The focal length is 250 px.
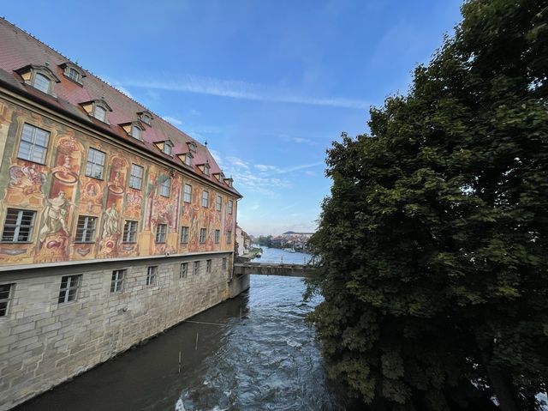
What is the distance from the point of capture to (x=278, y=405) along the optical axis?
9.89 metres

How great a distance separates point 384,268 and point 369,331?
2414 millimetres

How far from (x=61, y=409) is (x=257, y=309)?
15991mm

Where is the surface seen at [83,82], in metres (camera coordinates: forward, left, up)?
(14.04, 10.91, 7.01)

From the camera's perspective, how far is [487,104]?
6.42m

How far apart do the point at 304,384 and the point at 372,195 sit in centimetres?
971

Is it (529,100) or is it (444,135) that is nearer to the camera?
(529,100)

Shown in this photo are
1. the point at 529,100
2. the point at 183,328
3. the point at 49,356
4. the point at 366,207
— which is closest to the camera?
the point at 529,100

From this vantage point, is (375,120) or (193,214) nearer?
(375,120)

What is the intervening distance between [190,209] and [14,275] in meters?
11.0

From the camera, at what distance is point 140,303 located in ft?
47.1

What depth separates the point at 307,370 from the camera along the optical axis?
1258 centimetres

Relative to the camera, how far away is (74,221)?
35.5 feet

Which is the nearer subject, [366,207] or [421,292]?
[421,292]

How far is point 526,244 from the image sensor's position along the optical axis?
5191 millimetres

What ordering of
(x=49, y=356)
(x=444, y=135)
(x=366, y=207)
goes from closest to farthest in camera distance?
(x=444, y=135) < (x=366, y=207) < (x=49, y=356)

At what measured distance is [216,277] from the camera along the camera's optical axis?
2336 centimetres

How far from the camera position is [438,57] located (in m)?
7.68

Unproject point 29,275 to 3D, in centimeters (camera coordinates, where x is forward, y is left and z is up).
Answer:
(922, 919, -261)

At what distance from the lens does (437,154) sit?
21.3 feet

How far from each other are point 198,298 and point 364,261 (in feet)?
54.5

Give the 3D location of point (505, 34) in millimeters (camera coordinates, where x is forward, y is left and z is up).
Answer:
(5902, -5574, 4100)

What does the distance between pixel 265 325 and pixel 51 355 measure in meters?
12.8
